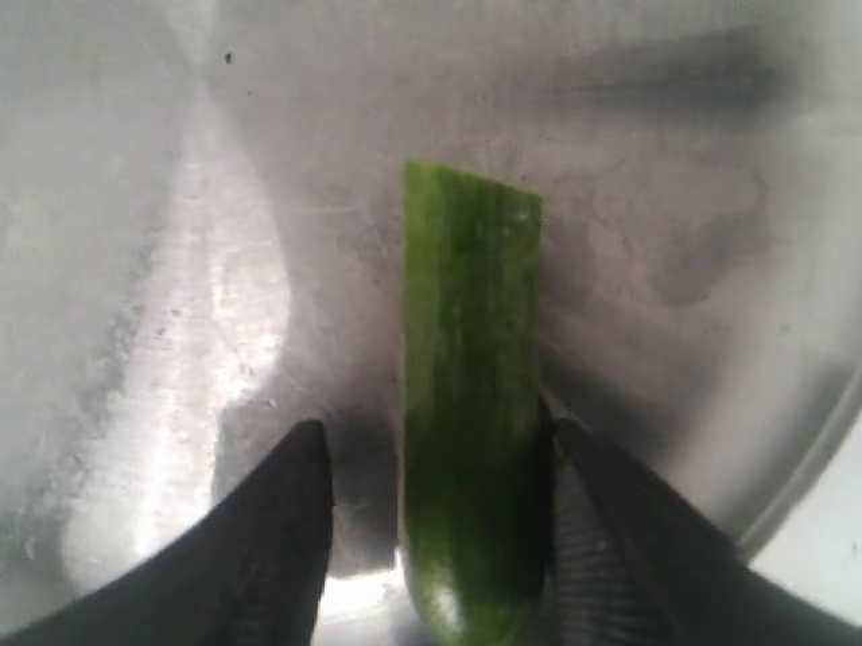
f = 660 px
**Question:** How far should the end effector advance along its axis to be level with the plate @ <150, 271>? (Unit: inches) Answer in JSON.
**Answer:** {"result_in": 0.7}

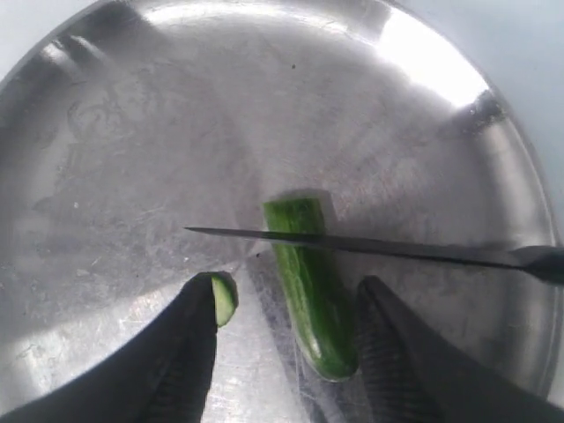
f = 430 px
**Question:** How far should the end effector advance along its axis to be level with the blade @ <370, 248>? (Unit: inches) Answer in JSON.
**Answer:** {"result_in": 2.7}

